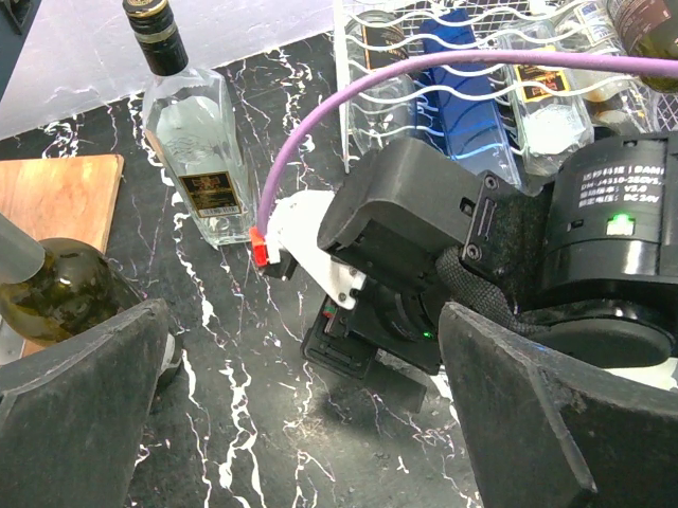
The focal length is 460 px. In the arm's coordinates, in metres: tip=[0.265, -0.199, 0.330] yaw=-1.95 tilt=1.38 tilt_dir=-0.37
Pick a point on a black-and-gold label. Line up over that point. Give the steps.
Black-and-gold label: pixel (209, 189)
Going straight down, the gripper lands at: (320, 440)
Error right in the image ≈ -0.099 m
Error up in the image ≈ 0.204 m
Image right, in the arm's axes = (cos(yaw), sin(yaw)) = (cos(-1.95), sin(-1.95)) = (-0.370, -0.929)
Image up, in the arm's axes = (-sin(yaw), cos(yaw)) = (0.929, -0.370)
Move = error right * image right + error up * image up = -0.099 * (-0.370, -0.929) + 0.204 * (0.929, -0.370) = (0.226, 0.016) m
Goal = tip + move = (0.265, -0.199) + (0.226, 0.016) = (0.491, -0.183) m
Distance to move = sqrt(0.226^2 + 0.016^2) = 0.227 m
Lined up before moving (within 0.02 m)? 0.227 >= 0.02, so no
